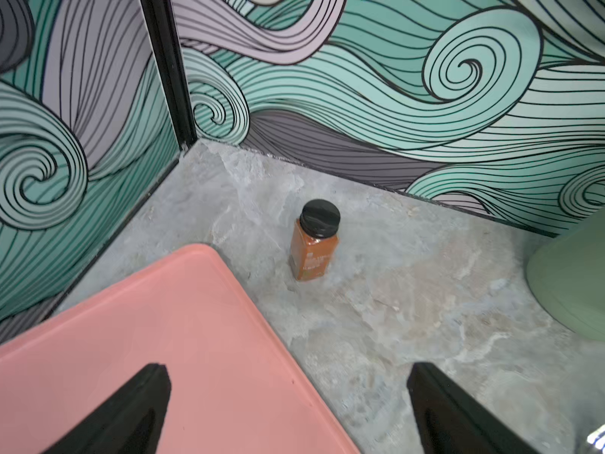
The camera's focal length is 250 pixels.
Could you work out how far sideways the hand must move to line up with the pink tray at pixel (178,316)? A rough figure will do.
Left by 0.13 m

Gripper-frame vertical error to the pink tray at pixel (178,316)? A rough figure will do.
Down by 0.13 m

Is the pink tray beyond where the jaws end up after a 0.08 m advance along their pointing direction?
Yes

